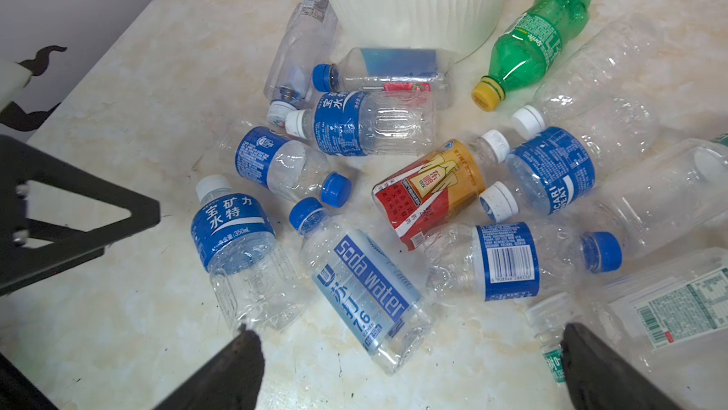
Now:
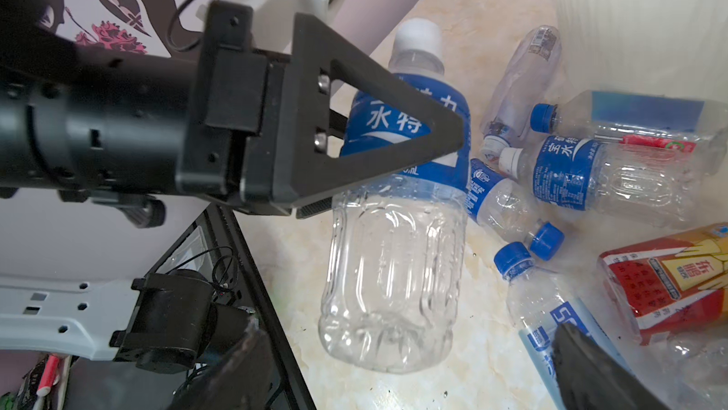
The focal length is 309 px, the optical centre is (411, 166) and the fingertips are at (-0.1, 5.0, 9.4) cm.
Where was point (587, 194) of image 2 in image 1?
[360, 139]
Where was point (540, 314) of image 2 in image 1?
[325, 254]
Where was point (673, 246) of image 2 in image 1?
[417, 165]
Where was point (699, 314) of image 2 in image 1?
[435, 211]
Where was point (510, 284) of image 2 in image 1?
[305, 237]
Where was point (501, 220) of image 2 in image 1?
[290, 181]
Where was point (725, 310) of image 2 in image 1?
[451, 203]
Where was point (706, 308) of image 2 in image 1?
[439, 206]
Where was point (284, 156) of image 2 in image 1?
out of view
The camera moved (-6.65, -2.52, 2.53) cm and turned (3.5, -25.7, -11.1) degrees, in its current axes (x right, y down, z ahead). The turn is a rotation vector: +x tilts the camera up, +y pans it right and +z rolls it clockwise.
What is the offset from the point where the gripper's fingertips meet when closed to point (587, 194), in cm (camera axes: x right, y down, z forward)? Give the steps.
In image 1: (360, 139)
Lens distortion: small
With the camera's turn undone = (360, 139) rotated by (-3.5, 25.7, 11.1) degrees = (505, 162)
Shift in x = 505 − 587 = -82 px
Pixels from centre = 505 − 411 = 94 px
Depth = (focal length × move right − pixels from centre × move ahead) ÷ shift = (309 × (-6.65) − 94 × 2.53) ÷ (-82) = (-2054.85 − 237.82) ÷ (-82) = -2292.67 ÷ (-82) = 28.0 cm
Right of the camera ≈ 16.1 cm
Down from the camera ≈ 2.4 cm
From the fingertips = (right, down, depth) − fingertips = (16.1, 2.4, 28.0) − (-0.1, 5.0, 9.4) = (16.2, -2.6, 18.6) cm
If I closed now, would that point be between the fingertips? no
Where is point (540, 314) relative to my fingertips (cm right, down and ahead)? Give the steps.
In image 1: (325, 254)
Lens distortion: small
With the camera's turn undone = (325, 254) rotated by (-3.5, 25.7, 11.1) degrees = (448, 267)
Shift in x = 448 − 540 = -92 px
Pixels from centre = 448 − 411 = 37 px
Depth = (focal length × move right − pixels from centre × move ahead) ÷ shift = (309 × (-6.65) − 37 × 2.53) ÷ (-92) = (-2054.85 − 93.61) ÷ (-92) = -2148.46 ÷ (-92) = 23.4 cm
Right of the camera ≈ 9.8 cm
Down from the camera ≈ 10.5 cm
From the fingertips = (right, down, depth) − fingertips = (9.8, 10.5, 23.4) − (-0.1, 5.0, 9.4) = (9.9, 5.5, 14.0) cm
If I closed now, would that point be between the fingertips? no
